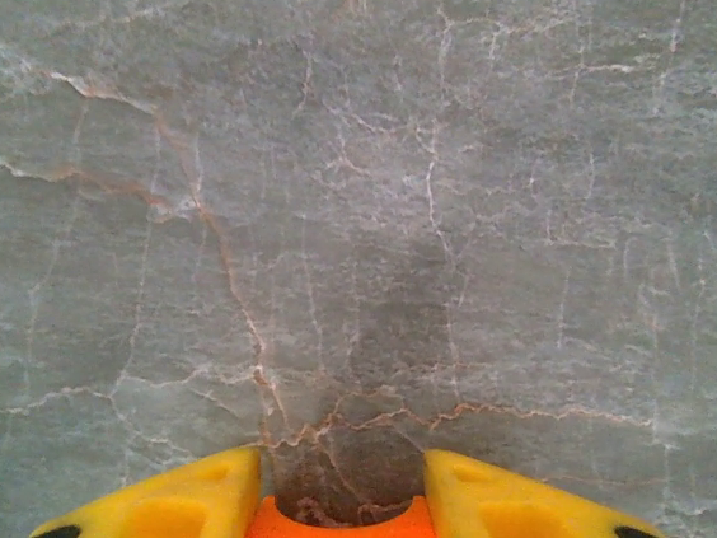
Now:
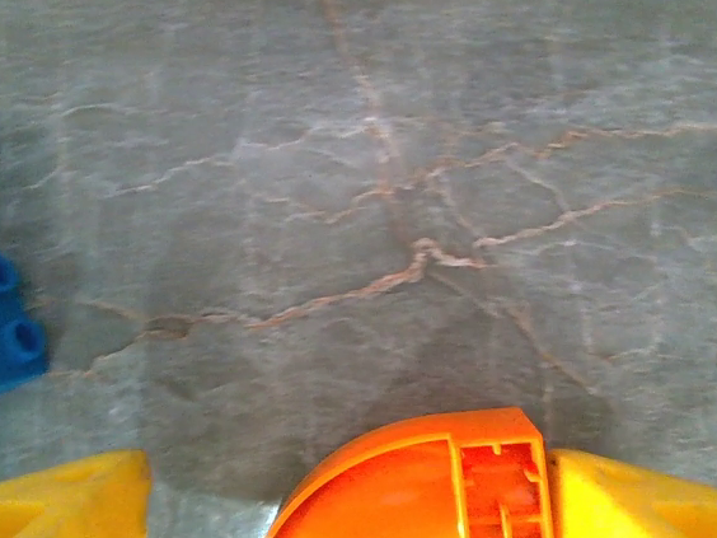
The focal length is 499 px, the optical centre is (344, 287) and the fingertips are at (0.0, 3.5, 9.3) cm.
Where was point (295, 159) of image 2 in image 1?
[178, 400]
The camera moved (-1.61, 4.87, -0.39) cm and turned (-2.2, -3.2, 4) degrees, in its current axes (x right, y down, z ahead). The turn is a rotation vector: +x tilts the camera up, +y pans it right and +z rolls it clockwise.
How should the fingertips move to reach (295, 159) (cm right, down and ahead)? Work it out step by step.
Same point in image 1: (178, 400)
Lens distortion: small
Corrected for the turn = (178, 400) rotated by (2.2, 3.2, -4) degrees = (217, 388)
Disparity in y = 388 - 159 = 229 px
Pixels from centre = 388 - 287 = 101 px
Depth = (focal length × move down - pixels from centre × move ahead) / disparity = (499 × 4.87 - 101 × (-0.39)) / 229 = (2430.13 - (-39.39)) / 229 = 2469.52 / 229 = 10.8 cm
Right of the camera = (x - centre x) × depth / focal length = (295 - 344) × 10.8 / 499 = -1.1 cm
Down from the camera = (y - centre y) × depth / focal length = (159 - 287) × 10.8 / 499 = -2.8 cm
Offset = (right, down, depth) - fingertips = (-1.1, -2.8, 10.8) - (0.0, 3.5, 9.3) = (-1.1, -6.3, 1.5) cm
If I closed now, would that point be between the fingertips? no
